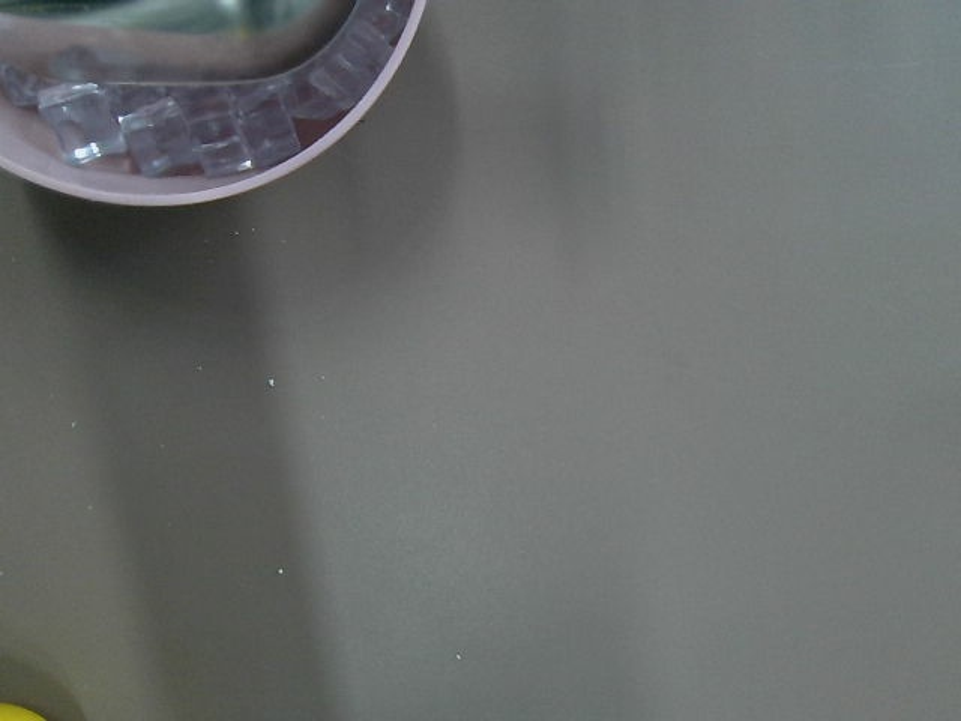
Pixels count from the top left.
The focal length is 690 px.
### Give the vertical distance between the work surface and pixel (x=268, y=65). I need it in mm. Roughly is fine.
83 millimetres

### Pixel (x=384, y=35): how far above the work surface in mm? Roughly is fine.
72 millimetres

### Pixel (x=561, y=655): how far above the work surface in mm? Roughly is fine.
0 millimetres

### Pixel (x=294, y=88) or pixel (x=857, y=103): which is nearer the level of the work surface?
Pixel (x=857, y=103)

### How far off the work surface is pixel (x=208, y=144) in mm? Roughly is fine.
50 millimetres

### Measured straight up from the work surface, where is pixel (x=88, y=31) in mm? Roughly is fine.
80 millimetres

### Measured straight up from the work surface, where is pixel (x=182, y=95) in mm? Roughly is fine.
55 millimetres

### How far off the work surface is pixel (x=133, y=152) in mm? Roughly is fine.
54 millimetres

